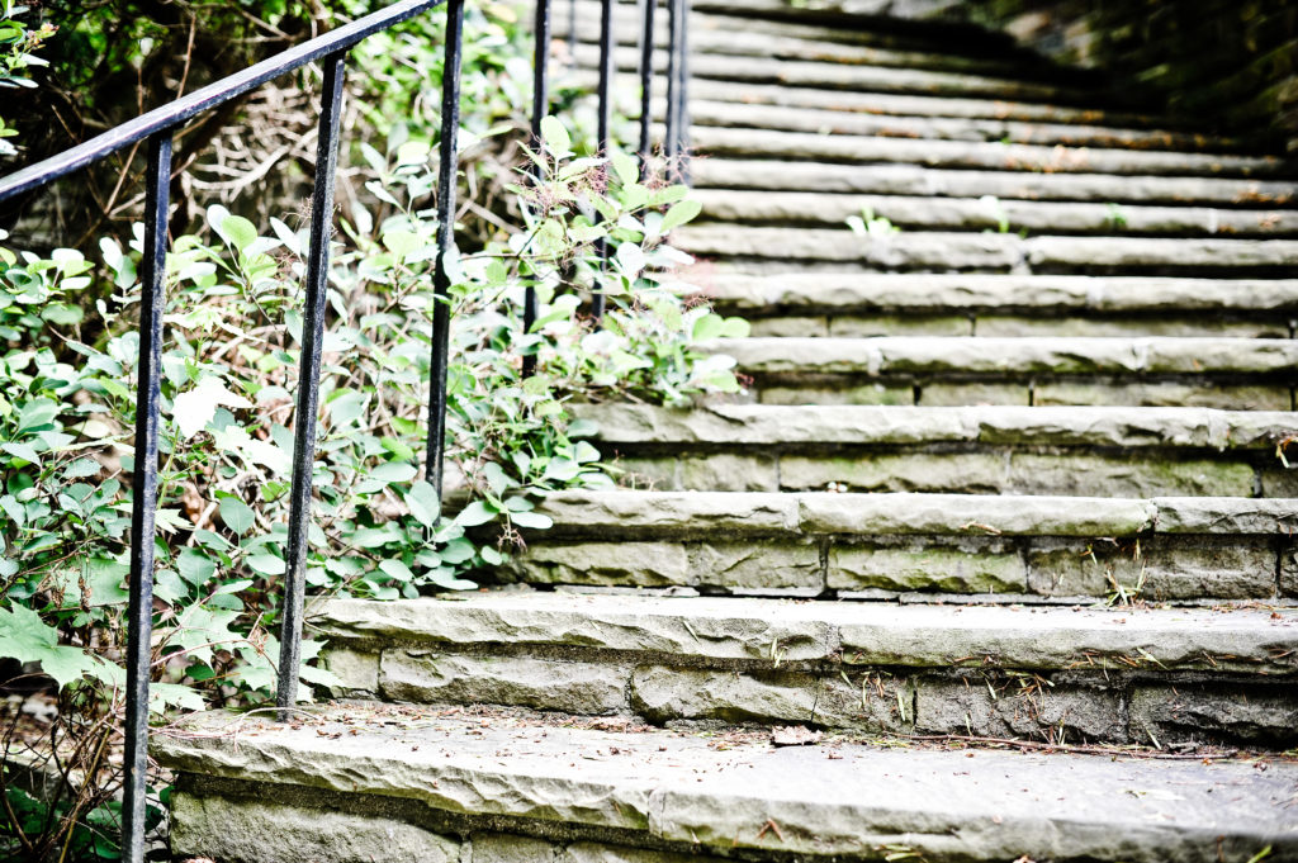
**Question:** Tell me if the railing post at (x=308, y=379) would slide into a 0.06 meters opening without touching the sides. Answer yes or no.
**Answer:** Yes

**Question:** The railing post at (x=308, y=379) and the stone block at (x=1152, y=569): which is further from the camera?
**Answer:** The stone block

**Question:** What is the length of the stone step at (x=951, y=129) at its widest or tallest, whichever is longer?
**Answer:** Roughly 1.68 meters

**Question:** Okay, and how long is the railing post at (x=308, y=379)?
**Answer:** Roughly 0.89 meters

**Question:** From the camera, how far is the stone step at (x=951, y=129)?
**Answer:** Roughly 3.20 meters

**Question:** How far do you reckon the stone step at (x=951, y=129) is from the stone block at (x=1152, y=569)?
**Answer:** Roughly 1.83 meters

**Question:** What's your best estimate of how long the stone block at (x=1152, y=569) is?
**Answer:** Roughly 0.37 meters

